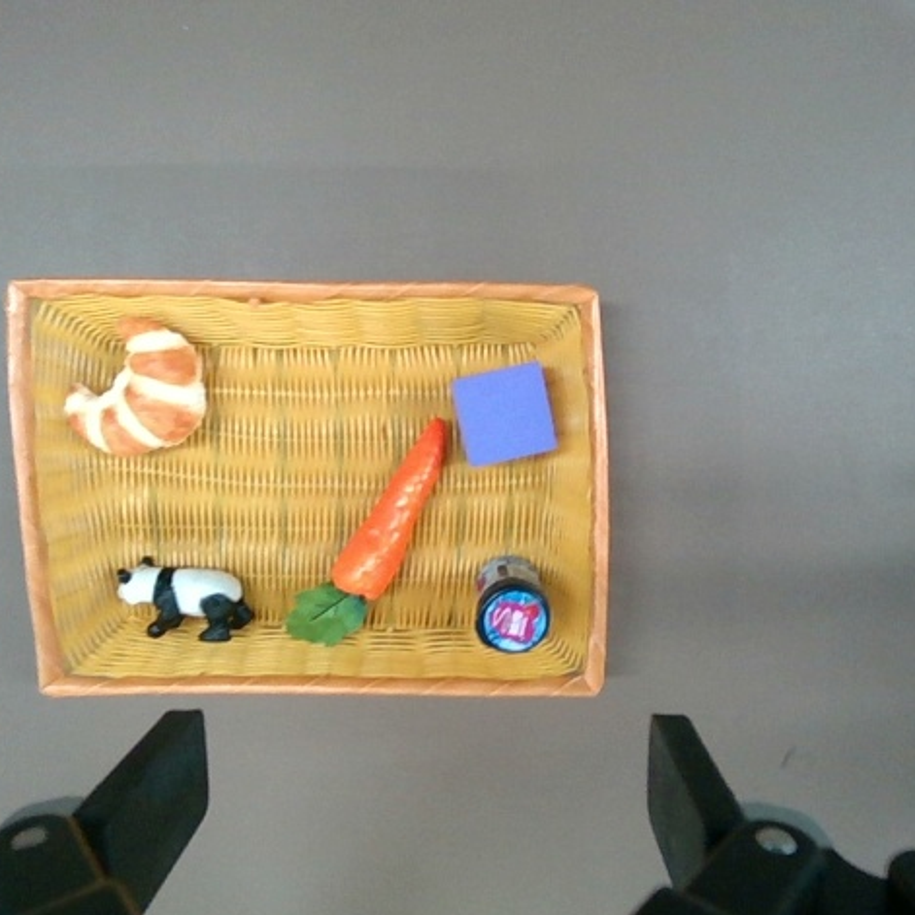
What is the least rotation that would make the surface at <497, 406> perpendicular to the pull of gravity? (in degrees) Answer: roughly 3°
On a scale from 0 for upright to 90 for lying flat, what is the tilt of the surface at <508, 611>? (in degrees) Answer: roughly 88°
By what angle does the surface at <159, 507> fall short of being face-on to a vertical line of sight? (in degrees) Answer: roughly 1°
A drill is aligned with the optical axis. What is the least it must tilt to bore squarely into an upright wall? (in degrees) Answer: roughly 86°
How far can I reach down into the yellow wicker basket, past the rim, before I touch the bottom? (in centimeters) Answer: roughly 7 centimeters
